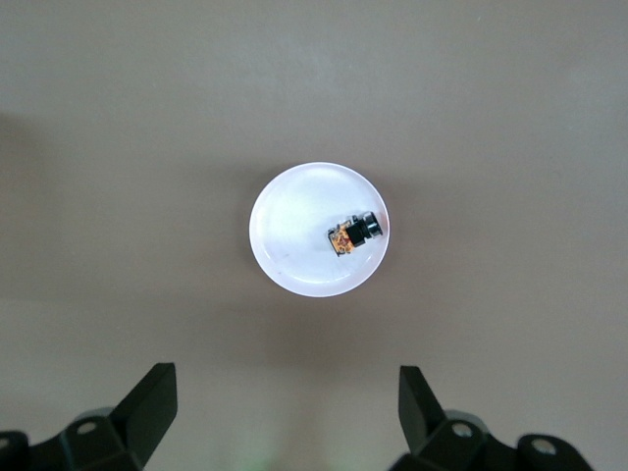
I'm teleoperating. How do I nudge the gripper in its own frame to get to the orange switch?
a. 60 millimeters to the right, then 25 millimeters down, then 325 millimeters forward
b. 60 millimeters to the left, then 25 millimeters down, then 325 millimeters forward
c. 60 millimeters to the right, then 25 millimeters up, then 325 millimeters forward
d. 60 millimeters to the left, then 25 millimeters up, then 325 millimeters forward
Answer: c
Up-down offset from the TCP line to the plate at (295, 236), per the wrist camera? No need to be exact.
Answer: 19 millimeters up.
